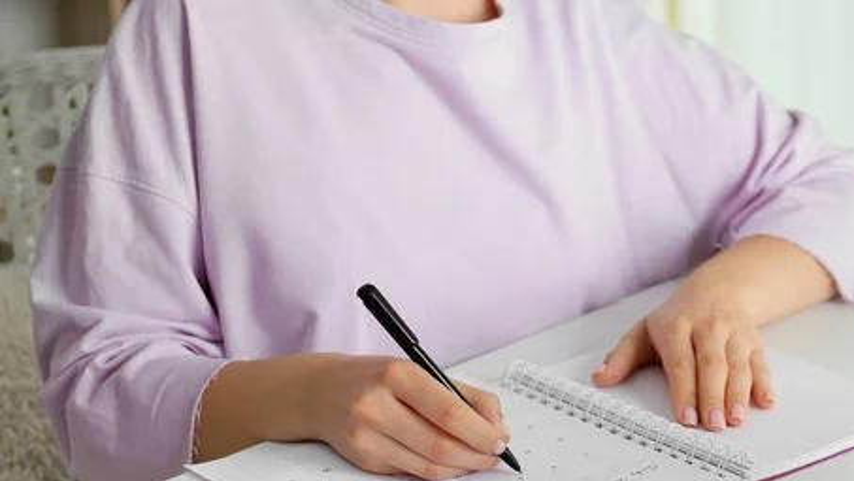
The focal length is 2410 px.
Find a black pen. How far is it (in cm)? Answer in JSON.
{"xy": [415, 349], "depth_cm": 138.7}
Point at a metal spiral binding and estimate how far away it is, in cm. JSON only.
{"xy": [624, 419], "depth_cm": 143.7}
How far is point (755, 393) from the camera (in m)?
1.487
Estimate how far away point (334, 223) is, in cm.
162.5
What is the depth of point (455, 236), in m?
1.685
